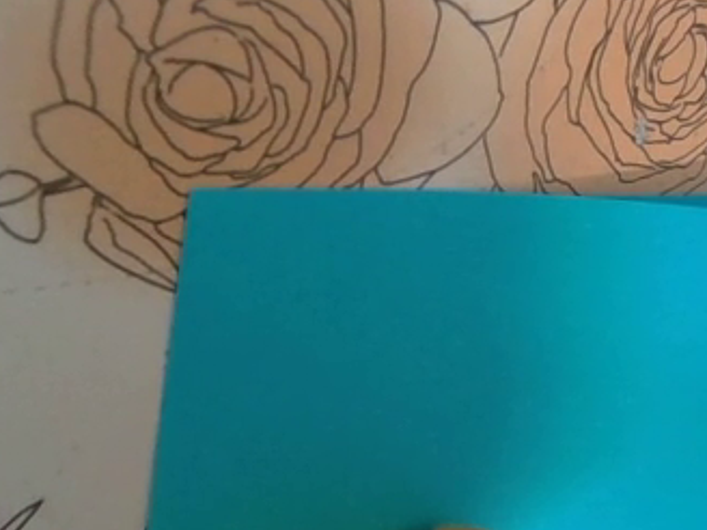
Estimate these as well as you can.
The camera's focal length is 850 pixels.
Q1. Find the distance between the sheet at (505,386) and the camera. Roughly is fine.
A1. 3in.

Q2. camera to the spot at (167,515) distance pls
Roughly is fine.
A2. 3in.

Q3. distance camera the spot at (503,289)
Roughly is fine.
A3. 3in.

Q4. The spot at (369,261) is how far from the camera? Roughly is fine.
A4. 3in.

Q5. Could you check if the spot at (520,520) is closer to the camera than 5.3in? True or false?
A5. True.

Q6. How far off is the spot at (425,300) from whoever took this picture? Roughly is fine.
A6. 3in.

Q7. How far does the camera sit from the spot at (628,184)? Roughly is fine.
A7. 3in.

